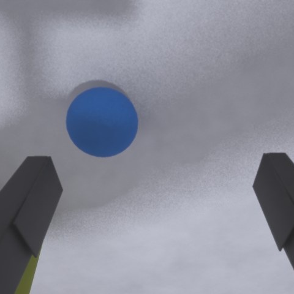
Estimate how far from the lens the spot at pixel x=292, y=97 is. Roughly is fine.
I'd estimate 15 centimetres.
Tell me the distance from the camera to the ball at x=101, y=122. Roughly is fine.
Roughly 12 centimetres.
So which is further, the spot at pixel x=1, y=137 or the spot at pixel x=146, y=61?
The spot at pixel x=1, y=137 is the farther one.
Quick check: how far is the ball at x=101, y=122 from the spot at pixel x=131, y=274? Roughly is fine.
About 22 centimetres.
